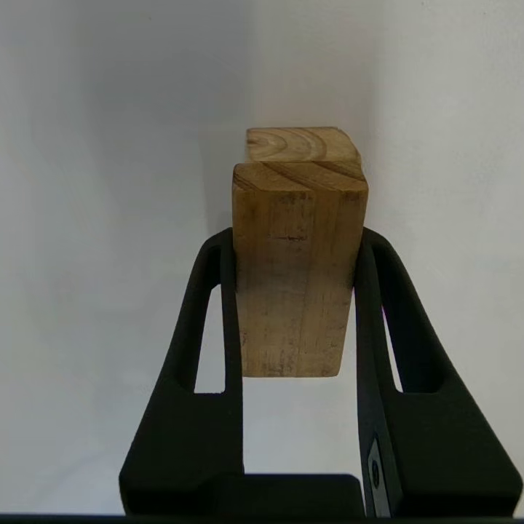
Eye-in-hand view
Width of the rectangular building block greater than 7.4 centimetres?

No

I want to know how far the rectangular building block is from the camera. Reply in plain English.

Around 12.4 centimetres.

